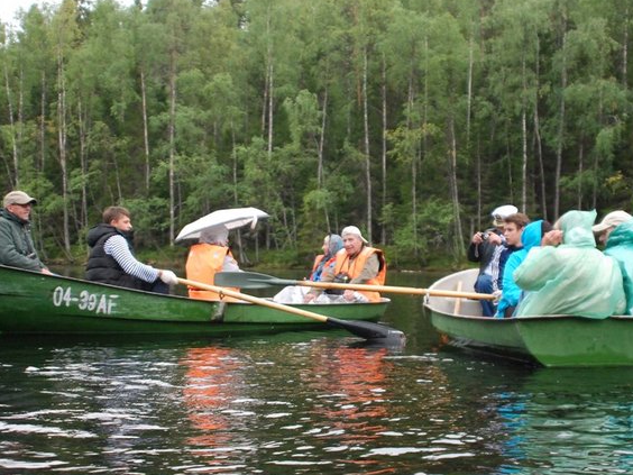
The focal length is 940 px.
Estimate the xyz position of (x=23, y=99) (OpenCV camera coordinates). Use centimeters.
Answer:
(-1462, -688, 4781)

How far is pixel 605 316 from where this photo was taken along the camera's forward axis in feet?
27.0

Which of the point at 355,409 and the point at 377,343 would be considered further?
the point at 377,343

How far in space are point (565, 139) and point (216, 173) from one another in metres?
15.1

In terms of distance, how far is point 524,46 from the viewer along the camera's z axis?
120 feet

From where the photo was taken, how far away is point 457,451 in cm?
530

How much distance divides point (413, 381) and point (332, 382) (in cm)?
71

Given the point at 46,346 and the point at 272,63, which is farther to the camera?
the point at 272,63

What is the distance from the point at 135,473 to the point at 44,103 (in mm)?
45124

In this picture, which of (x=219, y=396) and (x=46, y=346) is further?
(x=46, y=346)

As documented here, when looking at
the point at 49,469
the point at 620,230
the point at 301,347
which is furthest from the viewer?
the point at 301,347

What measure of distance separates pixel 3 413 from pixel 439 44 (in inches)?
1373

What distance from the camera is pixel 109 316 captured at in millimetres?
11183

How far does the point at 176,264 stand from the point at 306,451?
116 feet

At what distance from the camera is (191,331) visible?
39.2 feet

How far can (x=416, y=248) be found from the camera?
37.0 m

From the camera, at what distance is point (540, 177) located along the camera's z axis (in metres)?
39.5

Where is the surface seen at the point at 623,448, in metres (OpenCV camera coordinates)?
(1.79, 1.23, 5.41)

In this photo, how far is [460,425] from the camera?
6093 mm

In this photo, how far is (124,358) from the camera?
942 centimetres

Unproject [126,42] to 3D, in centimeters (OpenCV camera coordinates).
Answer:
(-908, -934, 4567)

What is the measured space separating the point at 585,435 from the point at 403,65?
34556mm

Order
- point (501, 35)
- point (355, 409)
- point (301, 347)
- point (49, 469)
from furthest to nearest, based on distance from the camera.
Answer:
1. point (501, 35)
2. point (301, 347)
3. point (355, 409)
4. point (49, 469)
